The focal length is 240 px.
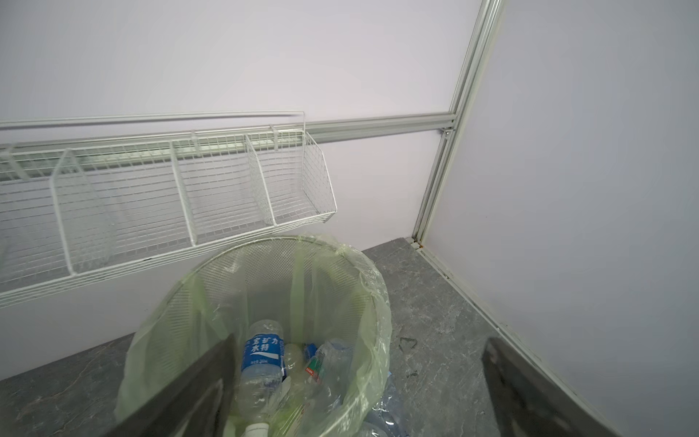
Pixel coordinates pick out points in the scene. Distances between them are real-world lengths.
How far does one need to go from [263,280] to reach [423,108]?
539mm

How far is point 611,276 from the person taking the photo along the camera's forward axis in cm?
48.3

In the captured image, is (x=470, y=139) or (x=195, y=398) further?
(x=470, y=139)

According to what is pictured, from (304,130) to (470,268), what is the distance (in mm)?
622

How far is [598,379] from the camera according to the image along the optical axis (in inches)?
21.01

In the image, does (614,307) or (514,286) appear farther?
(514,286)

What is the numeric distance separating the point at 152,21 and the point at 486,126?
2.231 ft

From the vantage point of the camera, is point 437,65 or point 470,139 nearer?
point 437,65

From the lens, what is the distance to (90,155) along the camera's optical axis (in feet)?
1.131

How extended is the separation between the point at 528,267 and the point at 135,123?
83.7 cm

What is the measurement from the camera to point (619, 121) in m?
0.431

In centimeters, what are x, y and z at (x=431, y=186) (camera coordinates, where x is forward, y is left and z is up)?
(80.2, -25.4, 8.5)

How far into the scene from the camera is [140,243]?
1.509 feet

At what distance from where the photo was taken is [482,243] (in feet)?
2.324

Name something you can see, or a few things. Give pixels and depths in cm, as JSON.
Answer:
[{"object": "bin", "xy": [335, 288], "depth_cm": 40.2}]

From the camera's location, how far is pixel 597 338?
521mm

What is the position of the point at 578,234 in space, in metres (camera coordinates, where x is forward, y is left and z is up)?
(0.514, -0.470, -0.038)

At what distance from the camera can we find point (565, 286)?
0.553m
